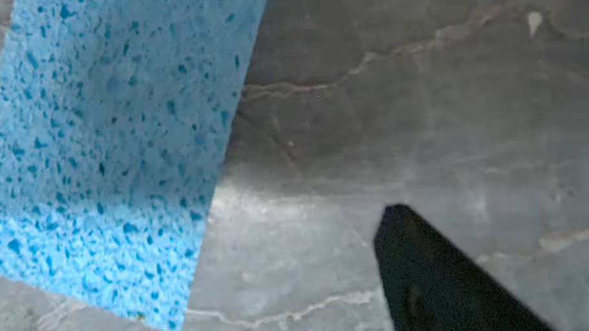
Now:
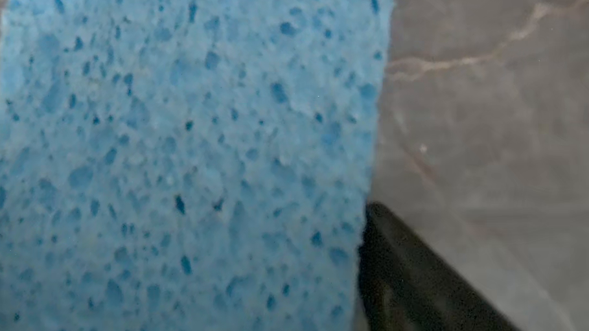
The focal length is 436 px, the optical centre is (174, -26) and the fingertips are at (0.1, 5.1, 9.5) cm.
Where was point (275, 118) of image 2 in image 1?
[167, 124]
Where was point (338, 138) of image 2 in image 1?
[204, 141]
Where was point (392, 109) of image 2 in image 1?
[271, 115]
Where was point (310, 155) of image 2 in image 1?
[185, 150]
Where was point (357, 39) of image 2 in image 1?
[223, 82]
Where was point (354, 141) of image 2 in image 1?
[213, 145]
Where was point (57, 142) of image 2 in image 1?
[29, 118]
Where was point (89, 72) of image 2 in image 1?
[56, 77]
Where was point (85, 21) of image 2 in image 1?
[58, 45]
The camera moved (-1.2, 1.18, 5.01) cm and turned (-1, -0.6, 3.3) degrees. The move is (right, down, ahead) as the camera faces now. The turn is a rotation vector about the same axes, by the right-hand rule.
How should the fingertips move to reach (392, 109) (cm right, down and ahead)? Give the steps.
Same point in image 1: (271, 115)
Lens distortion: small
Without the rotation = (271, 115) rotated by (1, 0.6, -3.3) degrees = (283, 101)
Disparity in x = 283 − 392 = -109 px
Pixels from centre = 283 − 174 = 109 px
Depth = (focal length × move right − pixels from centre × move ahead) ÷ disparity = (436 × (-1.2) − 109 × 5.01) ÷ (-109) = (-523.2 − 546.09) ÷ (-109) = -1069.29 ÷ (-109) = 9.8 cm
Right of the camera ≈ 5.0 cm
Down from the camera ≈ 2.9 cm
From the fingertips = (right, down, depth) − fingertips = (5.0, 2.9, 9.8) − (0.1, 5.1, 9.5) = (4.9, -2.2, 0.3) cm
Between the fingers? no
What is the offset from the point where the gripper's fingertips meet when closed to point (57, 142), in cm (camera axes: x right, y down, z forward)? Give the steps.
Same point in image 1: (29, 118)
Lens distortion: small, but non-square pixels can throw off triangulation
Depth by eye ≈ 8.2 cm
Right of the camera ≈ -2.2 cm
Down from the camera ≈ 3.0 cm
From the fingertips = (right, down, depth) − fingertips = (-2.2, 3.0, 8.2) − (0.1, 5.1, 9.5) = (-2.3, -2.1, -1.3) cm
Between the fingers? no
